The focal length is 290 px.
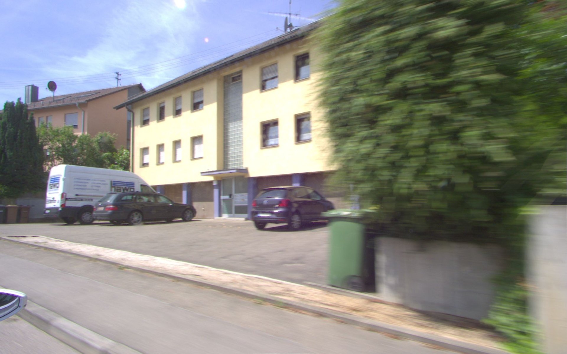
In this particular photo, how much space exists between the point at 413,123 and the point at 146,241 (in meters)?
7.43

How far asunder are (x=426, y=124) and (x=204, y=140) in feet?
51.4

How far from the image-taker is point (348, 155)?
298 cm

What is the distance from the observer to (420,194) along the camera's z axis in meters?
2.80

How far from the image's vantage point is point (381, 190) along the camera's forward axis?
2.86 m

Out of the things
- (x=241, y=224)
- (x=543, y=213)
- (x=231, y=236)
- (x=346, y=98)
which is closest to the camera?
(x=543, y=213)

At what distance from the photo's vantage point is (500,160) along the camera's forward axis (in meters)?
2.32

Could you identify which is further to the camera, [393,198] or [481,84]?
[393,198]

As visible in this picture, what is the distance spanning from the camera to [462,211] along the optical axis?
9.19 feet

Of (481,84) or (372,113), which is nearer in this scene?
(481,84)

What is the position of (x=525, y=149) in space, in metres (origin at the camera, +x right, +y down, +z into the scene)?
(2.20, -0.29, 2.63)

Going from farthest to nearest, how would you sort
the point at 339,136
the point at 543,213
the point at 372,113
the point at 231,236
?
the point at 231,236, the point at 339,136, the point at 372,113, the point at 543,213

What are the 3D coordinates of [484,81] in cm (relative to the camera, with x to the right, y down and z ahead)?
(155, -75, 224)

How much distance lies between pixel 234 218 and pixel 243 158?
3167 millimetres

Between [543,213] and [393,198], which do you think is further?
[393,198]

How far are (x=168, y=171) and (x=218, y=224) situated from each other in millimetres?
7907

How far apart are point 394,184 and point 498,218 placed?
1.42m

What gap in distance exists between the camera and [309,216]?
983cm

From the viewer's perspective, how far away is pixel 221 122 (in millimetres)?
16516

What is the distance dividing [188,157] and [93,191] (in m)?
5.30

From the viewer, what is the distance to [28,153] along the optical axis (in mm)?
15814

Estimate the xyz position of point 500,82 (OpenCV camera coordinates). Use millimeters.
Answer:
(1623, -722, 2172)

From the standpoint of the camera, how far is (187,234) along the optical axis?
9.23 metres
